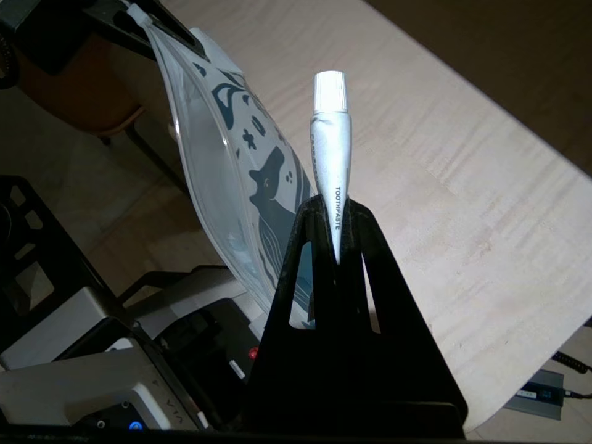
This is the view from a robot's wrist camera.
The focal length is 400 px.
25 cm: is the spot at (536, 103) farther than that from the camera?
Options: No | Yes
Yes

